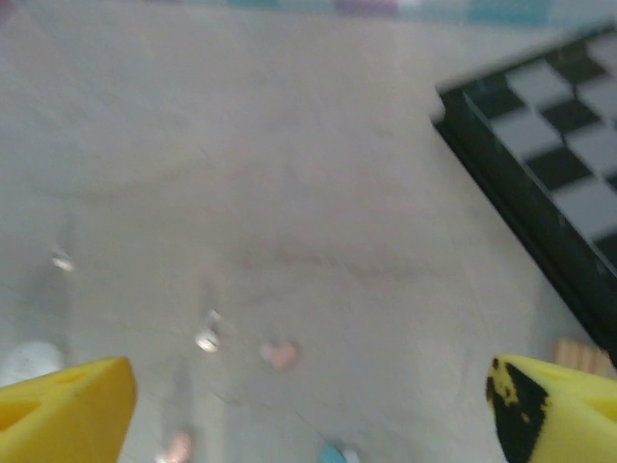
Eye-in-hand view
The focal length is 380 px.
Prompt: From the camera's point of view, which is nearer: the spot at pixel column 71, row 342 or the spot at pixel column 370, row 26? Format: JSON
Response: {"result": "spot at pixel column 71, row 342"}

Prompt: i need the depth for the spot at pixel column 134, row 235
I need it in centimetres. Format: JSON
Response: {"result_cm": 37.7}

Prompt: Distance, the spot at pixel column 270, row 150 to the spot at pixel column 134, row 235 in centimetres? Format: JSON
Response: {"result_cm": 16.3}

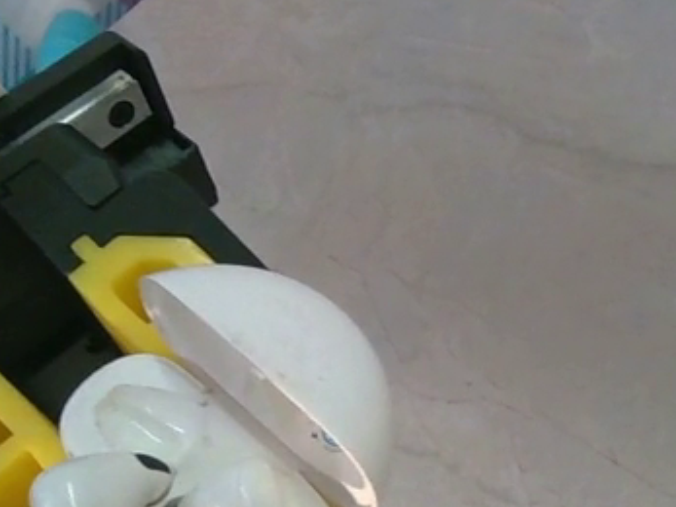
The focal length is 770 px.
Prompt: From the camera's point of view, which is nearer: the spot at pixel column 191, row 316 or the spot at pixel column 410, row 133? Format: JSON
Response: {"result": "spot at pixel column 191, row 316"}

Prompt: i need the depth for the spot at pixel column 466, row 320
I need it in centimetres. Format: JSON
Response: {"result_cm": 37.3}

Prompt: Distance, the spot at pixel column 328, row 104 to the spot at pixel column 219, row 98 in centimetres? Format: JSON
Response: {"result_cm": 9.1}

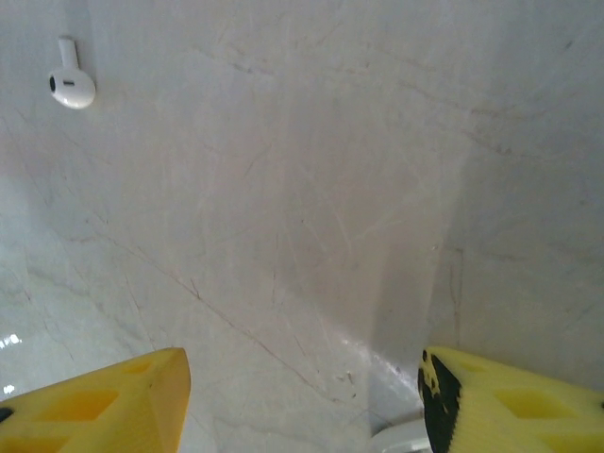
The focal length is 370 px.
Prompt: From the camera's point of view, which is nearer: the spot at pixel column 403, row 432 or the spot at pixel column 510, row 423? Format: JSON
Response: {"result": "spot at pixel column 510, row 423"}

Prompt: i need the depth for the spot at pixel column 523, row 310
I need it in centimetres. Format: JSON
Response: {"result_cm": 8.0}

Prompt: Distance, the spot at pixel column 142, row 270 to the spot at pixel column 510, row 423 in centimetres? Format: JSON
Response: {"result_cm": 13.7}

